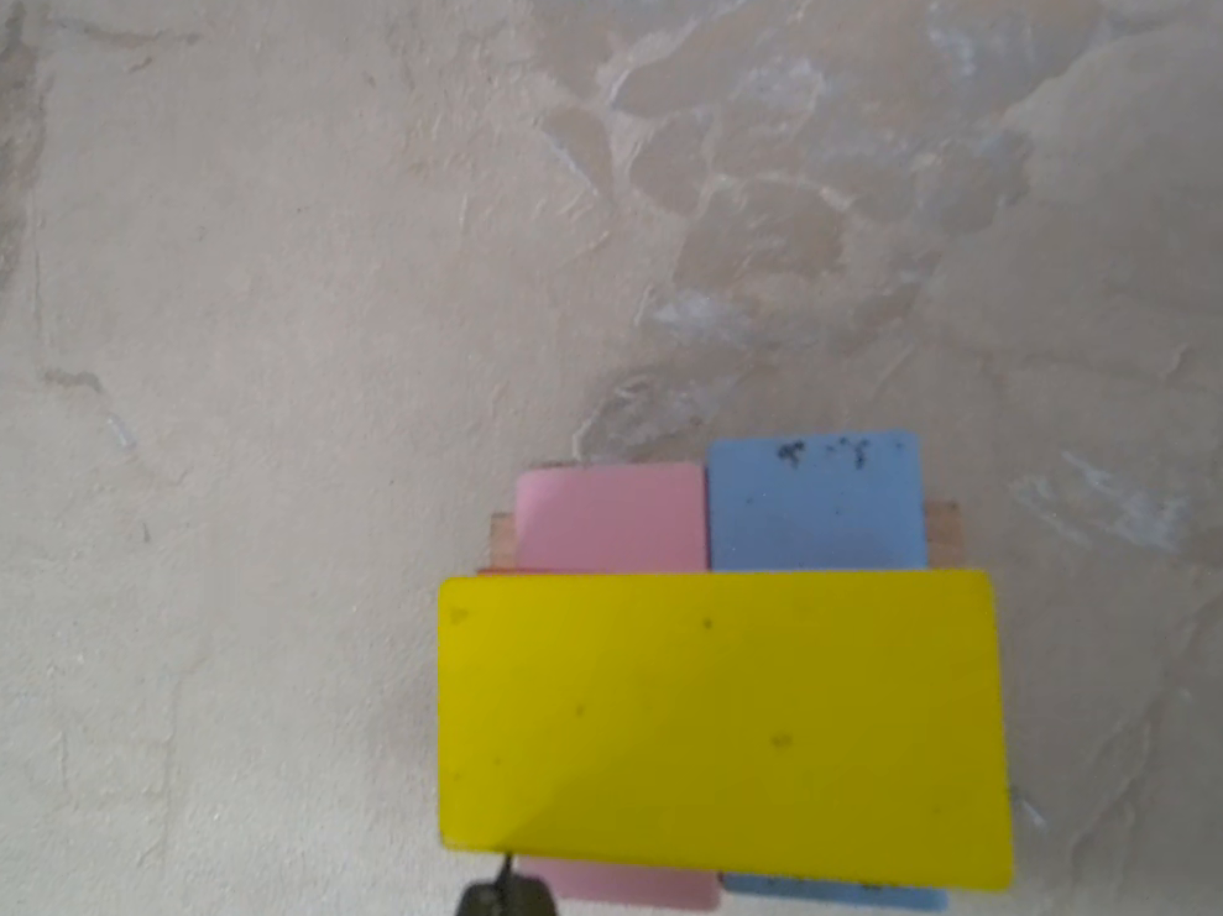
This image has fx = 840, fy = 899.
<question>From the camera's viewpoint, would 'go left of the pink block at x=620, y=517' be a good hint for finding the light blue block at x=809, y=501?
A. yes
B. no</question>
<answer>B</answer>
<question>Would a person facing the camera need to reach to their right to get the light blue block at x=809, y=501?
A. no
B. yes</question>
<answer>A</answer>
